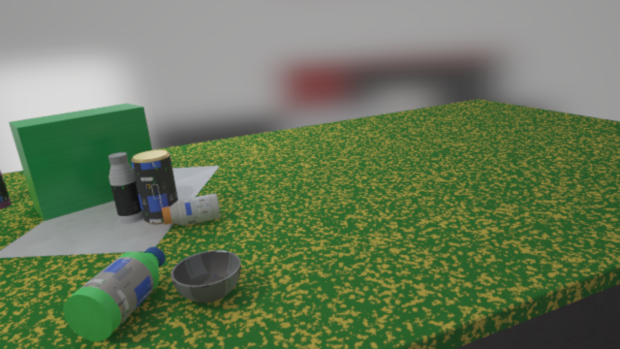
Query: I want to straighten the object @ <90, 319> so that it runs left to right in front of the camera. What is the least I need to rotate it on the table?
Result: 77°
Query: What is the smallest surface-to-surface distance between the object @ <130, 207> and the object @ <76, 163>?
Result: 10.7 cm
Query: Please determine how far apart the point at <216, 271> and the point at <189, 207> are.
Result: 18.7 cm
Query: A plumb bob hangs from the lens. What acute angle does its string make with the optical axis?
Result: 71°
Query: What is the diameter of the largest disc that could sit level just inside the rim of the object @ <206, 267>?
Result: 8.2 cm
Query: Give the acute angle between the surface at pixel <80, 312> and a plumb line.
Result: 0°
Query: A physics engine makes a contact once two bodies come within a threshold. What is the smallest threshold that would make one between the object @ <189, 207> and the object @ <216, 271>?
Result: 16.6 cm
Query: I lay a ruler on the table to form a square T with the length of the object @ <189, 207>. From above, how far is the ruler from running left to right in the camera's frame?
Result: 72°
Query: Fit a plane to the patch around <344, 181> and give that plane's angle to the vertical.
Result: 90°
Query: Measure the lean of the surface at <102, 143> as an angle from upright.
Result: 0°
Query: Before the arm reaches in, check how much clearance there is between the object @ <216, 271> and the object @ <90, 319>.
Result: 1.8 cm
